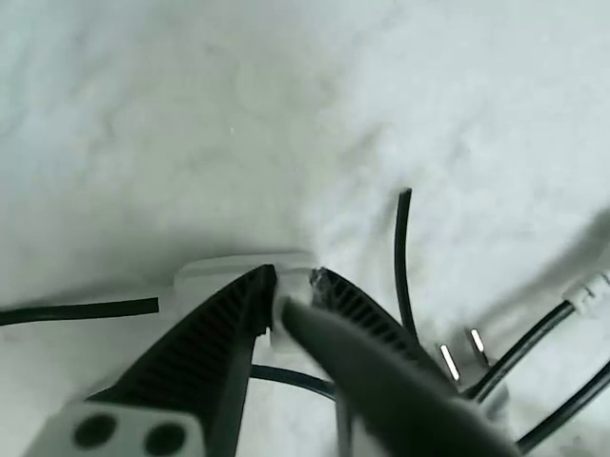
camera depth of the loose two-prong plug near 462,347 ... 14.5 centimeters
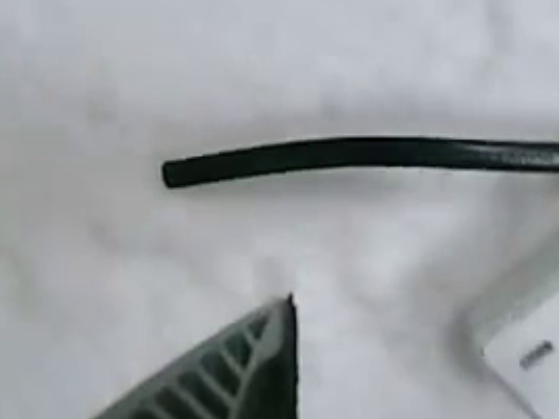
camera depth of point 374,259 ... 17.6 centimeters
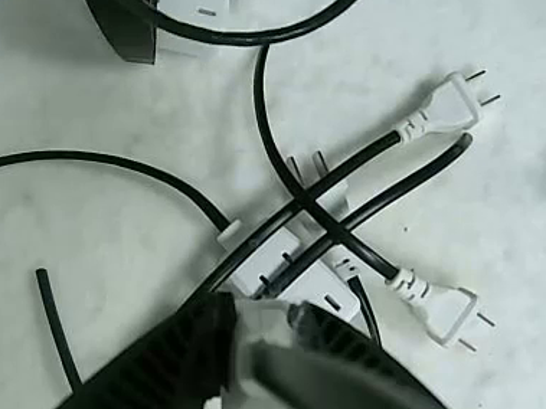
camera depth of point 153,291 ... 24.1 centimeters
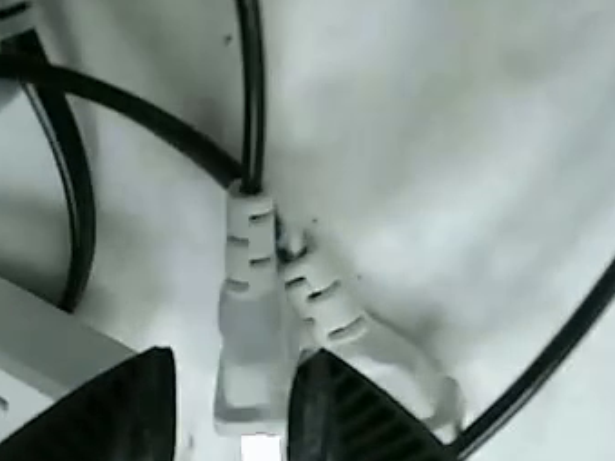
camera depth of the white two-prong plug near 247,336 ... 12.9 centimeters
